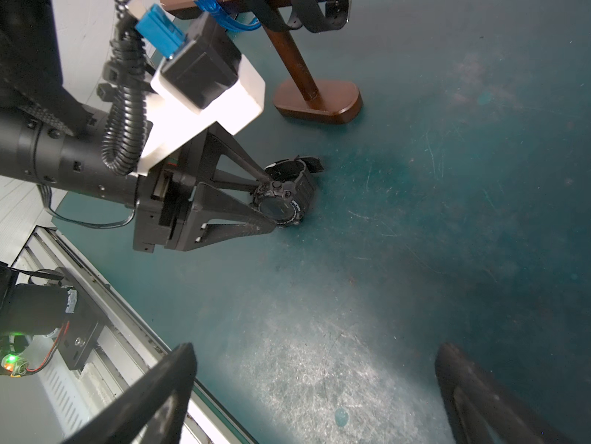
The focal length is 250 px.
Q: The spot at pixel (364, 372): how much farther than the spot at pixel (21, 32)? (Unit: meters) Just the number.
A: 0.067
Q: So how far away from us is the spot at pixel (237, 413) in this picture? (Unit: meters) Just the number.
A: 0.230
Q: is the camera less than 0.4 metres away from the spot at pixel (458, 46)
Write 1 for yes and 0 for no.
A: 1
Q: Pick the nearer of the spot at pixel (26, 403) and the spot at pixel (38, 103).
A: spot at pixel (38, 103)
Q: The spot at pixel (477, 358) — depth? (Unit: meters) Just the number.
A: 0.162
